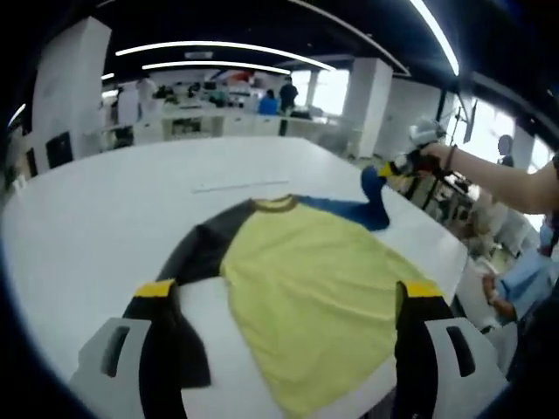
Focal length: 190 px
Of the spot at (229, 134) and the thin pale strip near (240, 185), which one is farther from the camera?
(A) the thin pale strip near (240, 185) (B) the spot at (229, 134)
B
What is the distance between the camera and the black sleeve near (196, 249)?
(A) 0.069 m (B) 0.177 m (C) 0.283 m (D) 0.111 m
C
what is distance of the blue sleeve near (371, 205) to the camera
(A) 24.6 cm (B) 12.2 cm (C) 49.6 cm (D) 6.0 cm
C
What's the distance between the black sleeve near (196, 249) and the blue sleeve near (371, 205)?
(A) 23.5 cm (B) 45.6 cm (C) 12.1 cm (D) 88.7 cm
B
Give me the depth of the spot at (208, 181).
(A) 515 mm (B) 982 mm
A
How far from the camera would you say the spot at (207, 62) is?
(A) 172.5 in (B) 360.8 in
A
